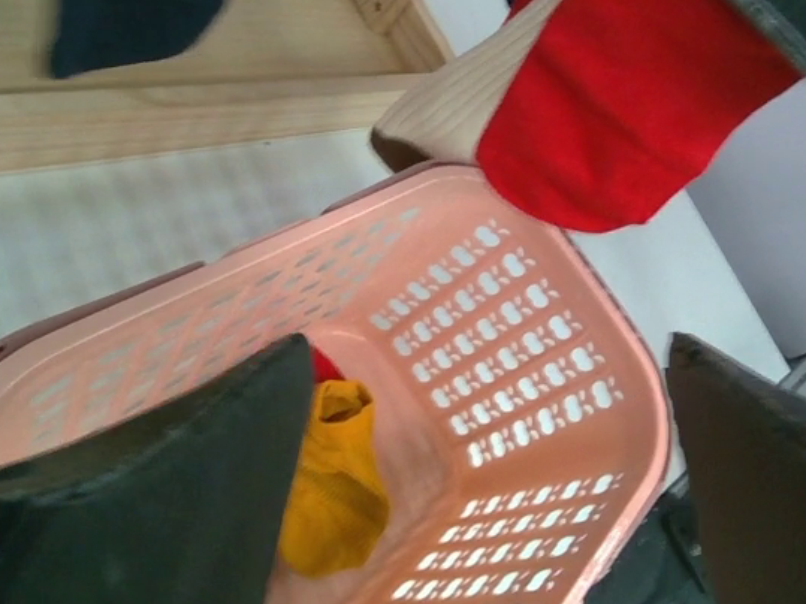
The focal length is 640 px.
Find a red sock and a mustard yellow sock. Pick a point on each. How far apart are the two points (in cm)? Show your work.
Red sock: at (621, 120), depth ≈ 20.9 cm
Mustard yellow sock: at (329, 480), depth ≈ 36.1 cm
Offset in the image plane ≈ 21.4 cm
Depth offset = 36.1 − 20.9 = 15.2 cm
Total distance = √(offset in the image plane² + depth offset²) = √(21.4² + 15.2²) = 26.2 cm
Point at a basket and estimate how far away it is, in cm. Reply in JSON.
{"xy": [518, 343], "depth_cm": 38.8}
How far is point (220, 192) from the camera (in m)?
0.440
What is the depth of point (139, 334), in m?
0.226
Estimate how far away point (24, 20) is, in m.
0.405
